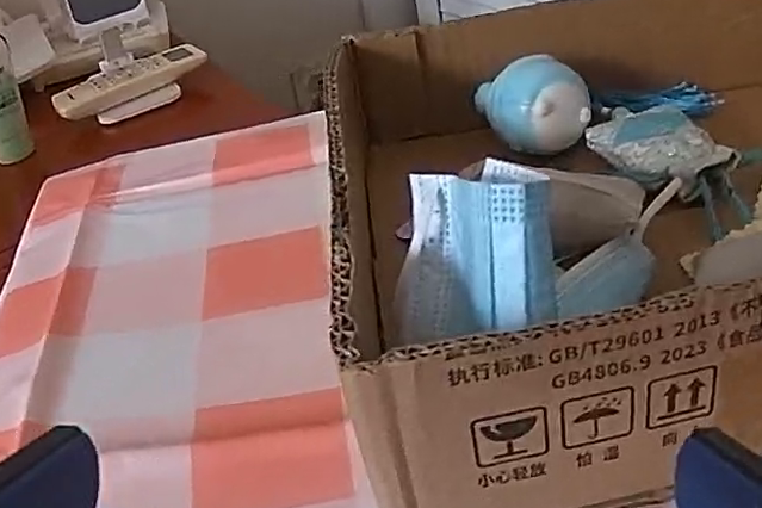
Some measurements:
Query: When the shallow cardboard box at (552, 422) is dragged toward the photo's centre, which side of it trails, right or left?
Result: right
Query: Which side should I shove the pink-and-white checked cloth at (161, 309) from, right or left, so it slides out of the frame across the more distant side edge?
Result: left
Query: If a grasp were aimed at the exact centre of this view, on which side of the round blue plush toy would the gripper close, left or right?
Result: left
